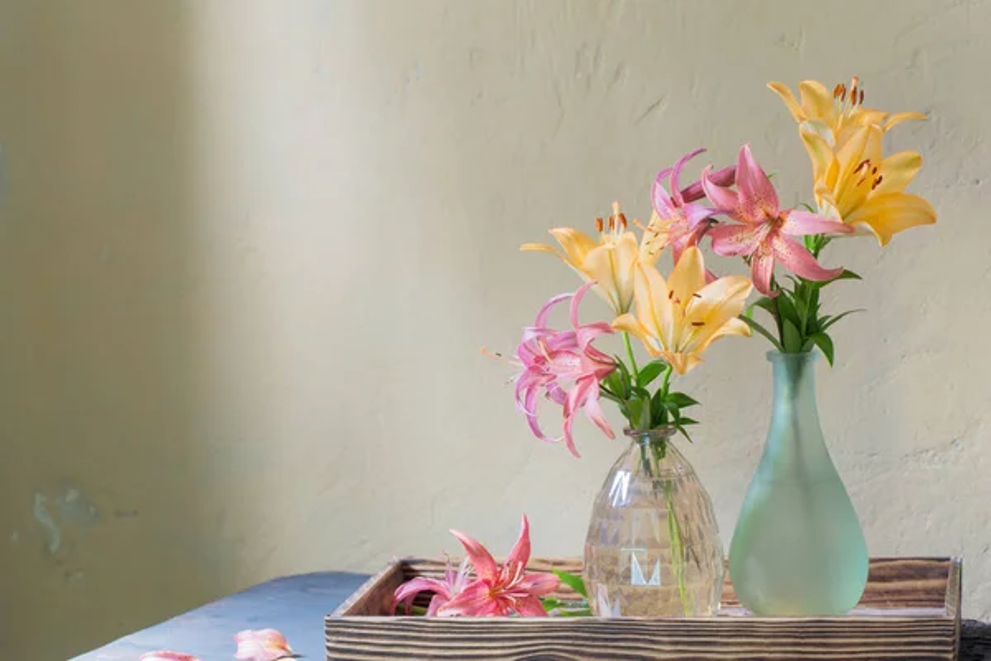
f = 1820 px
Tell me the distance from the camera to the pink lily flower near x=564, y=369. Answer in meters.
1.45

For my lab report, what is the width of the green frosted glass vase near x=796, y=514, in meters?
0.09

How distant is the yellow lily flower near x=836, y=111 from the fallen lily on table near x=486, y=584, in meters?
0.48

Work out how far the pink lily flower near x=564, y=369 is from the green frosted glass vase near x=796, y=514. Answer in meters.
0.22

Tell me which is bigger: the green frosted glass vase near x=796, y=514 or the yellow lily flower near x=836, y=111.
green frosted glass vase

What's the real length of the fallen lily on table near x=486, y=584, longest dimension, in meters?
0.15

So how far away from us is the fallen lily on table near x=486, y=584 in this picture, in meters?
1.49

